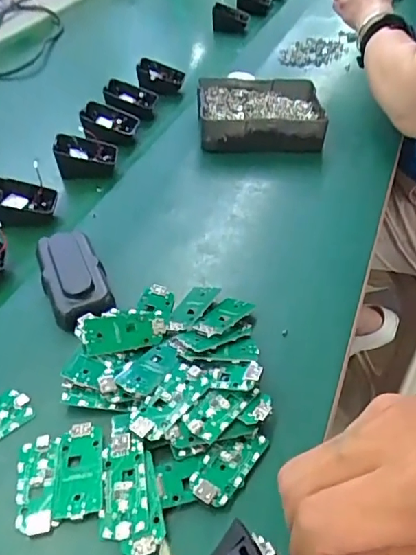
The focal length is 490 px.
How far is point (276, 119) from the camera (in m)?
0.635
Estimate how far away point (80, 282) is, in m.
0.428
